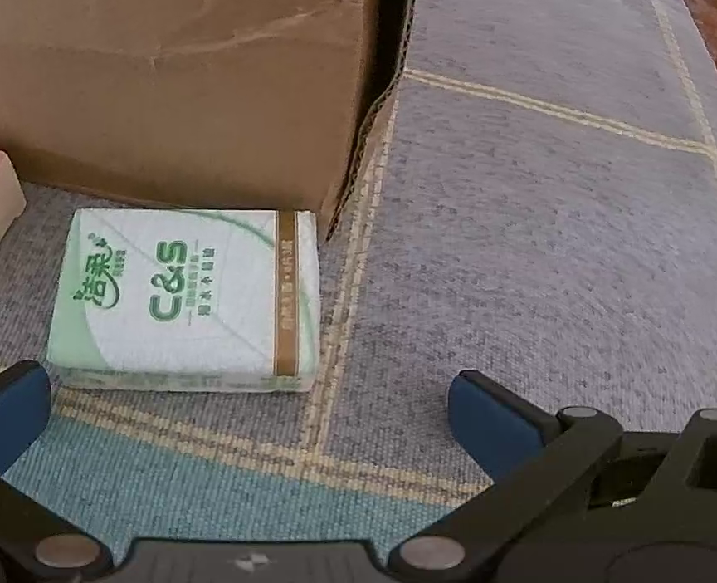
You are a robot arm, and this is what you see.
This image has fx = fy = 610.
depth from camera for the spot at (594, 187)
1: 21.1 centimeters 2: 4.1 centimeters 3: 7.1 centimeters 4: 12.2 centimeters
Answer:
1: 21.1 centimeters
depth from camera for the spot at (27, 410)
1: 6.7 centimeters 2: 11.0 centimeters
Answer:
2: 11.0 centimeters
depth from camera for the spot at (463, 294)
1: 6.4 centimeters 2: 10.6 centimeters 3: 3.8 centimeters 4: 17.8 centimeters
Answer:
4: 17.8 centimeters
